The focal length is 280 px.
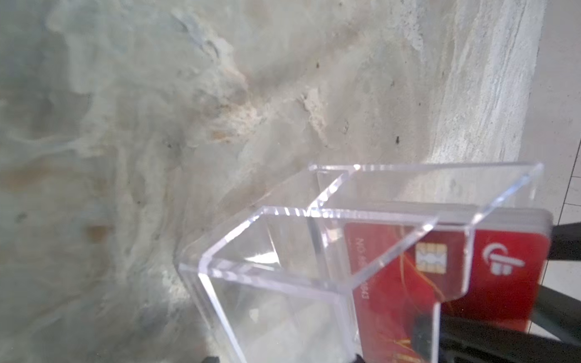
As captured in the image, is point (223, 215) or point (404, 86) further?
point (404, 86)

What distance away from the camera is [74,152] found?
0.059m

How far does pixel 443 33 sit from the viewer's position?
0.541 ft

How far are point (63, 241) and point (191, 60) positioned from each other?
50mm

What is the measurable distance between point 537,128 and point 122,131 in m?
0.568

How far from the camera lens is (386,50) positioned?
13.1cm

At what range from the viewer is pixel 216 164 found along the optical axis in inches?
3.22

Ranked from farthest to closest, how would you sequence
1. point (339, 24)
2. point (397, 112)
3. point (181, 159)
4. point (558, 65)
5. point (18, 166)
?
point (558, 65) > point (397, 112) > point (339, 24) > point (181, 159) > point (18, 166)

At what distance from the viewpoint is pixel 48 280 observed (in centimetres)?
5.8

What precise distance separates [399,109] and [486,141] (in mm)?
170

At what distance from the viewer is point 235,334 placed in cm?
9.4

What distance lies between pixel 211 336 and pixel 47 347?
4.3 centimetres

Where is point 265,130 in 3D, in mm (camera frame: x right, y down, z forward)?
(-8, -15, 92)

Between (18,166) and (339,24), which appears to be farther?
(339,24)

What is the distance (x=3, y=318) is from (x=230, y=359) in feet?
0.212

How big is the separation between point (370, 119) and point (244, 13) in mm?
72

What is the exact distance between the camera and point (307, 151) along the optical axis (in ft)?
0.349

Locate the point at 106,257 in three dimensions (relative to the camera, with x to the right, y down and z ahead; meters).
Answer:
(-0.045, 0.017, 0.065)

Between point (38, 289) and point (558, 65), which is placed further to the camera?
point (558, 65)

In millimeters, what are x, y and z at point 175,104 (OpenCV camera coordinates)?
(-30, -18, 72)

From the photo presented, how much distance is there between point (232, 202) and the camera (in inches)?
3.42

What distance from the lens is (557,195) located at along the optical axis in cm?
45.8

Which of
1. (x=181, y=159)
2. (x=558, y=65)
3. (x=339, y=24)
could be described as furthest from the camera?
(x=558, y=65)
